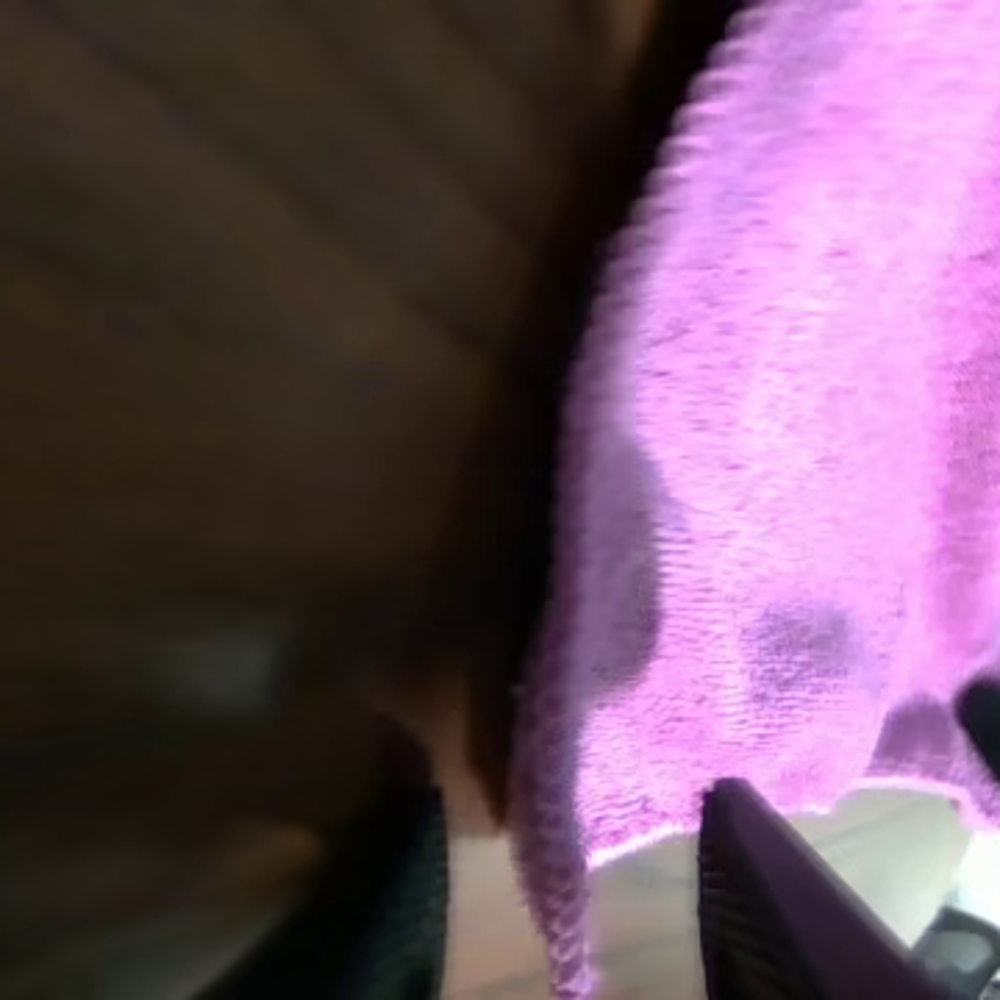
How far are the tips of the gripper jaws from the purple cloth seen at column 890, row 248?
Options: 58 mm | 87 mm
87 mm
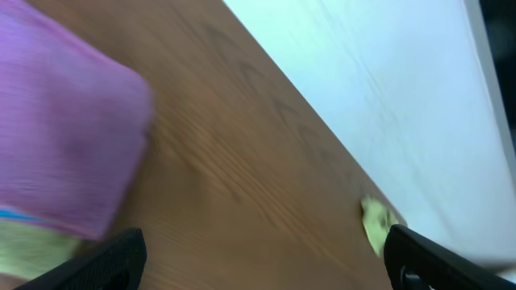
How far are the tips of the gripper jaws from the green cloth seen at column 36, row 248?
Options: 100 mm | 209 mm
209 mm
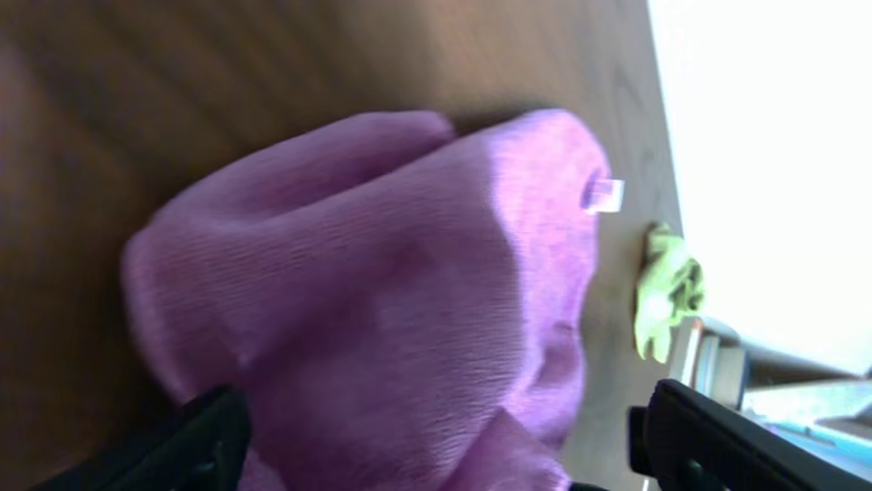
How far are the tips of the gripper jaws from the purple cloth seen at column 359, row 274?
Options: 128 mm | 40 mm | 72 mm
40 mm
